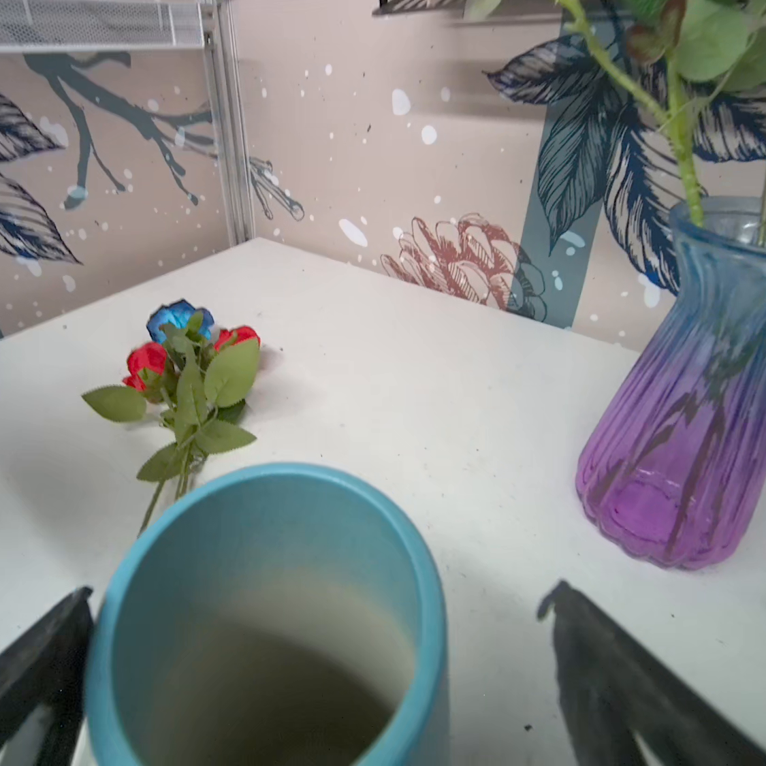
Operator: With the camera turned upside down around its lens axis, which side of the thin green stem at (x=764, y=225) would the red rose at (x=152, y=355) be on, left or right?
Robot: right
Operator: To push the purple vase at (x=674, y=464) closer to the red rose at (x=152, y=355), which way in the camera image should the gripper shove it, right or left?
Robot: left
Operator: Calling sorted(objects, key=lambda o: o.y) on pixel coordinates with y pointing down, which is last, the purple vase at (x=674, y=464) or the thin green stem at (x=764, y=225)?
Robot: the purple vase
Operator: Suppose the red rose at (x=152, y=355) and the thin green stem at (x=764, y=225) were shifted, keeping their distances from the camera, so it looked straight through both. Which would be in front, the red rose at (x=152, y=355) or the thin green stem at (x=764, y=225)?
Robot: the thin green stem
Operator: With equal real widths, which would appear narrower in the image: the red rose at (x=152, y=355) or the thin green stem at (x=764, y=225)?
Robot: the red rose
